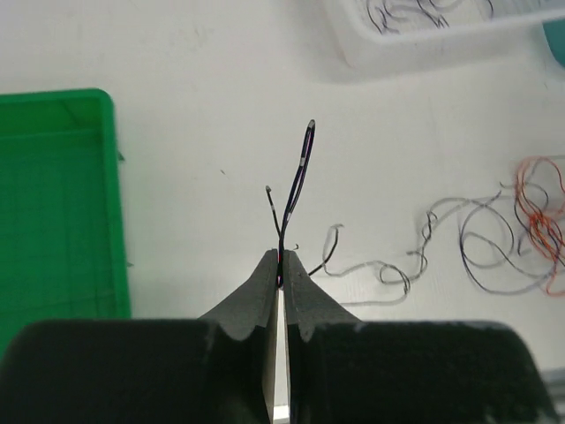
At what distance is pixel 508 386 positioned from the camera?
0.096ft

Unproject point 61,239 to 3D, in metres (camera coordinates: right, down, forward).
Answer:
(-0.245, 0.024, 0.376)

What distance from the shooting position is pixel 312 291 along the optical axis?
0.320 feet

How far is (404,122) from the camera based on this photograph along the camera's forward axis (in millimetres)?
484

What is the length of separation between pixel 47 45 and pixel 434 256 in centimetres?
55.5

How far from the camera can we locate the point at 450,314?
432 millimetres

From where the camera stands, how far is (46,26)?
0.430m

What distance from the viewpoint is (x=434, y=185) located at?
1.540ft

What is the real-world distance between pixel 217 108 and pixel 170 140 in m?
0.073

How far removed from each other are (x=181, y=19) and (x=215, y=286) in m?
0.357

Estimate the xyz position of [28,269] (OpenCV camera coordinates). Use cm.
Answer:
(-27.3, 5.6, 36.5)

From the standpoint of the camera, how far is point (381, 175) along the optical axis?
0.459 meters

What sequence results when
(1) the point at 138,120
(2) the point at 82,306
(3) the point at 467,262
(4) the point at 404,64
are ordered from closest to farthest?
(2) the point at 82,306
(1) the point at 138,120
(3) the point at 467,262
(4) the point at 404,64

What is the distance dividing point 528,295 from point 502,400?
0.536 meters

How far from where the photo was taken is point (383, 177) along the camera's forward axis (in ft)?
1.504

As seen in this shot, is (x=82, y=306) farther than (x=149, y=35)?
No

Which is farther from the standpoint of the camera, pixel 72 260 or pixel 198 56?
pixel 198 56

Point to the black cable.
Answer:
(300, 169)
